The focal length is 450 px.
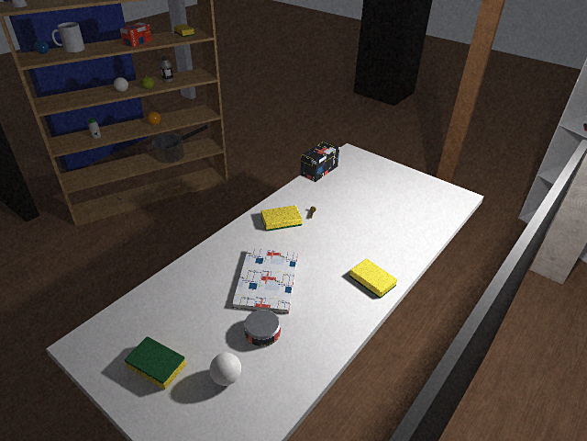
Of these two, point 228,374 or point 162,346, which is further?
point 162,346

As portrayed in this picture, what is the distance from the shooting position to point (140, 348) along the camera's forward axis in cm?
99.1

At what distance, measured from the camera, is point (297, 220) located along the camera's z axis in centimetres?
135.9

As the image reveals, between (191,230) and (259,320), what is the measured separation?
1.482 metres

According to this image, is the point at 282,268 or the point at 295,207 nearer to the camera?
the point at 282,268

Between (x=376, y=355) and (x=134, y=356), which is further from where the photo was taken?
(x=376, y=355)

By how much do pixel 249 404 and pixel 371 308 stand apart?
0.385 meters

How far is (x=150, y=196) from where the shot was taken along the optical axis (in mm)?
2656

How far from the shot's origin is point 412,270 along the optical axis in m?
1.238

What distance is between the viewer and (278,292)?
45.10 inches

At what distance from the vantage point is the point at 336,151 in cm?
158.1

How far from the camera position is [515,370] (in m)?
1.819

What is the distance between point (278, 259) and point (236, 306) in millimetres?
188

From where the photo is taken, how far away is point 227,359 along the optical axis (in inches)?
36.71

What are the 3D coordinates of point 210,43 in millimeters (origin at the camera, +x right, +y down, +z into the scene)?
(-426, -905, 2314)

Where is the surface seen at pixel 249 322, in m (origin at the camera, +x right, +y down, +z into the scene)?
(-0.101, 0.237, 1.045)

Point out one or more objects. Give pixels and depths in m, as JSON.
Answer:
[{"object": "book", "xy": [266, 280], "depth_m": 1.176}, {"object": "sponge", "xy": [281, 218], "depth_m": 1.360}]

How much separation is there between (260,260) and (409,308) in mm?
1067
